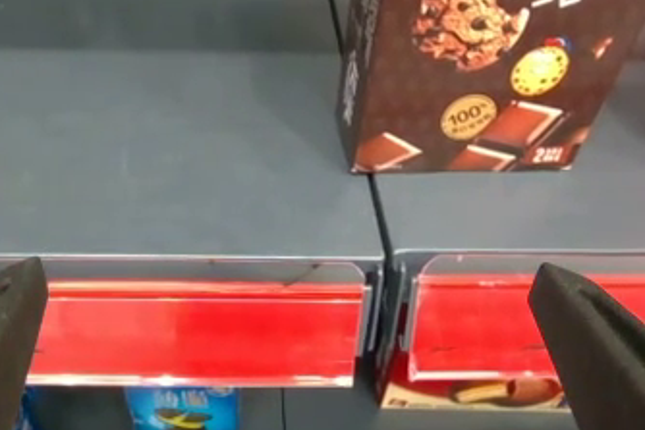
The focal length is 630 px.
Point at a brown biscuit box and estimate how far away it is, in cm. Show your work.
Pixel: (489, 33)
Edge pixels: (344, 62), (622, 62)
Size in pixels = 622 - 344 = 278 px
True size ~ 9.3 cm
Distance = focal length * true size / size in pixels = 630 * 9.3 / 278 = 21.1 cm
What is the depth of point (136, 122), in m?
0.267
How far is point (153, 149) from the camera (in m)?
0.256
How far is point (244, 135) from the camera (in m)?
0.262
